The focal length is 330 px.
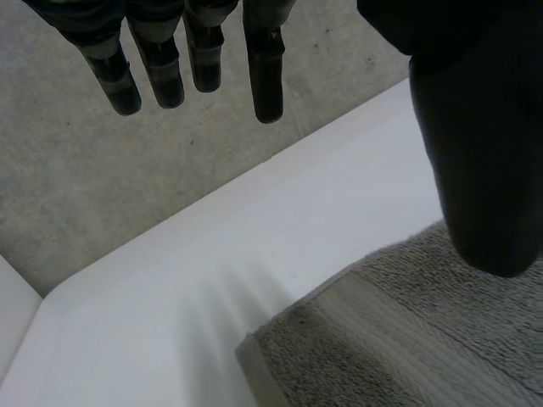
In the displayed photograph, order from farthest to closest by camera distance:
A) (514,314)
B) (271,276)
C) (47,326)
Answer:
(47,326), (271,276), (514,314)

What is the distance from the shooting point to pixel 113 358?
0.320 m

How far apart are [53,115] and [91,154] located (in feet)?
0.255

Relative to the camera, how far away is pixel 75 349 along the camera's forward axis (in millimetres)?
364

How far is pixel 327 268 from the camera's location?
0.964ft

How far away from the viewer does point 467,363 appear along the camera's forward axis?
0.571 ft

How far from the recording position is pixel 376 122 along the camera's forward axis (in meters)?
0.568

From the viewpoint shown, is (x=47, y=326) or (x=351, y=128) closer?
(x=47, y=326)

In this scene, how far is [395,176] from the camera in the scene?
0.380 meters

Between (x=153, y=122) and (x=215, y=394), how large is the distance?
0.477 metres

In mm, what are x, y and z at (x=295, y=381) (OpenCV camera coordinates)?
(15, 112, 211)

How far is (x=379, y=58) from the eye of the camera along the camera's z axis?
72.3cm

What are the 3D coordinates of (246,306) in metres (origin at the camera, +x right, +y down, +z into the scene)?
(-0.023, 0.090, 0.298)

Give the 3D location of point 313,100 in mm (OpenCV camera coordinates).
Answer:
(85, -219, 686)

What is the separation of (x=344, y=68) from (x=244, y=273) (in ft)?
1.752

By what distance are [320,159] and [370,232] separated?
0.815 feet

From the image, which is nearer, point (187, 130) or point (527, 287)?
point (527, 287)

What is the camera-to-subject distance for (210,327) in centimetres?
29.4

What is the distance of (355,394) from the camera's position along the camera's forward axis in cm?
18.6

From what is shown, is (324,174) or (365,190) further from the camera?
(324,174)

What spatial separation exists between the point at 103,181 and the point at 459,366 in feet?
1.870

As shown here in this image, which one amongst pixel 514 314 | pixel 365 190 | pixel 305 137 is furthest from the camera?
pixel 305 137

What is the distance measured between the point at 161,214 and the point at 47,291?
229mm
